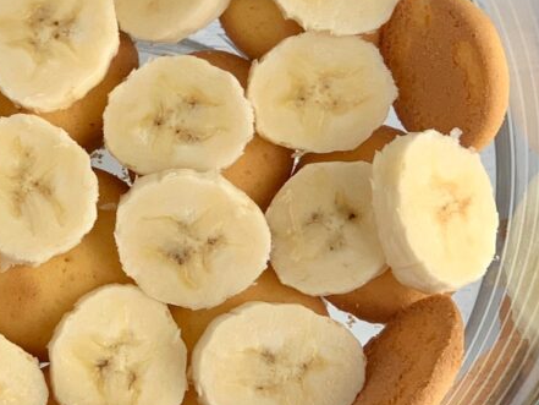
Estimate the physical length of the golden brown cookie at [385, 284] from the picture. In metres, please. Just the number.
0.038
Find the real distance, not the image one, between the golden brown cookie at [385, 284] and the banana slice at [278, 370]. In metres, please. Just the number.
0.030
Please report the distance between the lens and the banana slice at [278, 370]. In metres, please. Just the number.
0.458
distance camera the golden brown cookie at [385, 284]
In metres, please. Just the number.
0.467
